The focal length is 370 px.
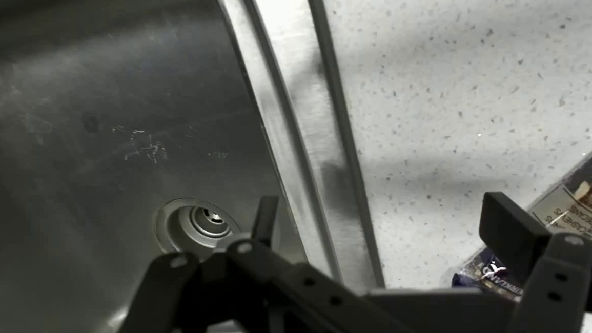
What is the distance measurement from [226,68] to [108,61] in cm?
11.7

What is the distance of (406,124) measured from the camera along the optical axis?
20.3 cm

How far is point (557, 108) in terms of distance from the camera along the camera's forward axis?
18.4 cm

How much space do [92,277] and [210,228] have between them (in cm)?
17.3

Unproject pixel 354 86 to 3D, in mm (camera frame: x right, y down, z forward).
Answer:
(31, -42, 198)

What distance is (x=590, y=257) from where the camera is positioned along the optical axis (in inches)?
3.92

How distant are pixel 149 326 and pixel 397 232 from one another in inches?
7.22

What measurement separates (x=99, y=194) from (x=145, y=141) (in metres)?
0.106

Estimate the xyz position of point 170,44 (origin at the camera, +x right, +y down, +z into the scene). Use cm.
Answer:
(-11.2, -10.9, 33.9)

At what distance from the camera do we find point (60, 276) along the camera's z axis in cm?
47.1

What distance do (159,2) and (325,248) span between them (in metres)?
0.242

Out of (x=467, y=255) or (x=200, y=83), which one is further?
(x=200, y=83)

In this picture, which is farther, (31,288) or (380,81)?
(31,288)

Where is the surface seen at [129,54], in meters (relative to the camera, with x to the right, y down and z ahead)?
(-0.153, -0.104, 0.352)

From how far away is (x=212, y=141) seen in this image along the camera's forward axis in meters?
0.384

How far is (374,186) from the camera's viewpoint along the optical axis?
0.741 ft

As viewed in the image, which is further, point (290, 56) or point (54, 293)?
point (54, 293)

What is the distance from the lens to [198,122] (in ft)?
1.233

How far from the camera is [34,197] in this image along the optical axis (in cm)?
45.0

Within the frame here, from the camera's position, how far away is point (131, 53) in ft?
1.151

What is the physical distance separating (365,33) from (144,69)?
0.249 meters

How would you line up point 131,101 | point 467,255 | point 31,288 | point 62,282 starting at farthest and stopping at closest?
point 62,282 > point 31,288 > point 131,101 > point 467,255

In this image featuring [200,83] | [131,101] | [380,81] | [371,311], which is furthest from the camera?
[131,101]
